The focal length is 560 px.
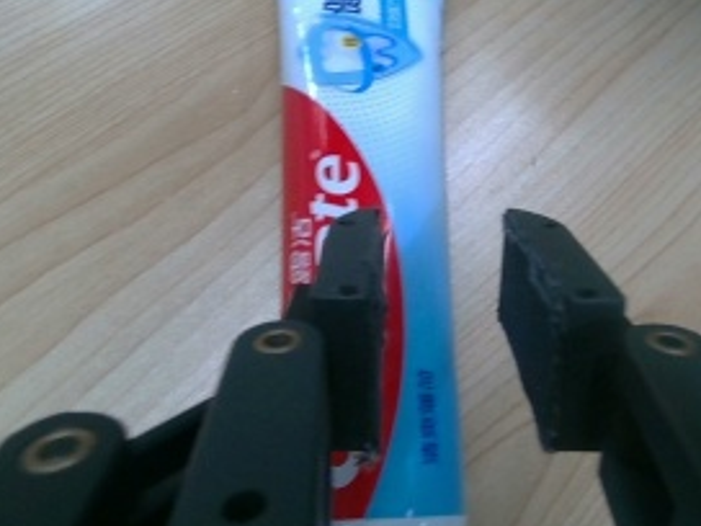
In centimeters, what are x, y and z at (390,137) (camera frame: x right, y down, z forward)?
(1.0, -3.0, 13.3)

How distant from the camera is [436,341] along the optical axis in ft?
0.372

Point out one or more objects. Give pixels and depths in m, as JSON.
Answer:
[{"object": "tube", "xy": [377, 122], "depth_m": 0.135}]

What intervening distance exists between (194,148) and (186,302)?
0.152ft

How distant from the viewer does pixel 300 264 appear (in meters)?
0.110

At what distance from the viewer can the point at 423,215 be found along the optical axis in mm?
127

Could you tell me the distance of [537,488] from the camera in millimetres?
133

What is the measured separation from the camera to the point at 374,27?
0.145 m

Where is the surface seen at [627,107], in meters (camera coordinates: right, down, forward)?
(0.089, -0.050, 0.171)

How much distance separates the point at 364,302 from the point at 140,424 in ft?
0.287

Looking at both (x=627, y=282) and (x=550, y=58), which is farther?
(x=550, y=58)

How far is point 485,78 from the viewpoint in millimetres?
175

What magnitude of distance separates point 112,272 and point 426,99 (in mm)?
93

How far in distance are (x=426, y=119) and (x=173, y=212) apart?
0.242 feet

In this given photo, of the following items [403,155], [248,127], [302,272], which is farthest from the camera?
[248,127]

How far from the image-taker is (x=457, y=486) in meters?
0.104

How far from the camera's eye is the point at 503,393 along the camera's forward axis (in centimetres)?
14.1

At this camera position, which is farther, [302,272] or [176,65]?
[176,65]
